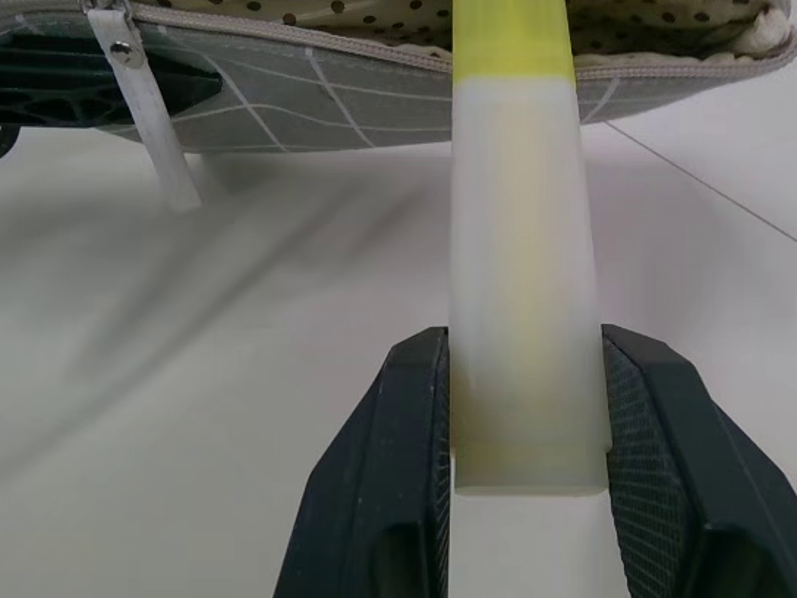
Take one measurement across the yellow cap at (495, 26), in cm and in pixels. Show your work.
True size ≈ 2.3 cm
Edges: (453, 28), (567, 25)
Apparent size = √((567 - 453)² + (28 - 25)²) = 114 px
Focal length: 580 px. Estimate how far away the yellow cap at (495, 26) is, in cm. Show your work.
Distance from the camera = focal length × true size / apparent size = 580 × 2.3 / 114 = 11.7 cm
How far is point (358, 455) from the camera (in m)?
0.066
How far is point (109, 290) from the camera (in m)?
0.208
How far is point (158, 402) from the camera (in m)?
0.185
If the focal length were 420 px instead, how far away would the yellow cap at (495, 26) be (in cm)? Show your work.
Distance from the camera = focal length × true size / apparent size = 420 × 2.3 / 114 = 8.5 cm
